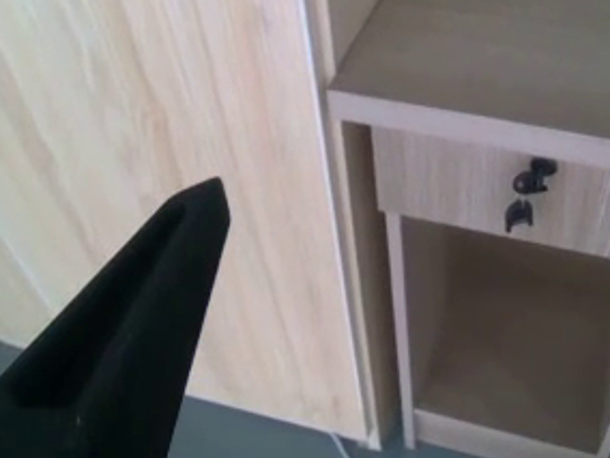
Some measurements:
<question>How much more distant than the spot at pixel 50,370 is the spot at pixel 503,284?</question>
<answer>roughly 89.3 cm</answer>
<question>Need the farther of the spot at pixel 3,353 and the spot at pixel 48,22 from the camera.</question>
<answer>the spot at pixel 3,353</answer>
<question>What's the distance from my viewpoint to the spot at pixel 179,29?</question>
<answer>roughly 52.9 cm</answer>
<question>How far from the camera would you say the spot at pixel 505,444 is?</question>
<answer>roughly 88.7 cm</answer>
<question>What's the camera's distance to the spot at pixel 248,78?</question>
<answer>roughly 53.9 cm</answer>
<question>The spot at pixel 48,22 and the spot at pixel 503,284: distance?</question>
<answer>roughly 67.9 cm</answer>
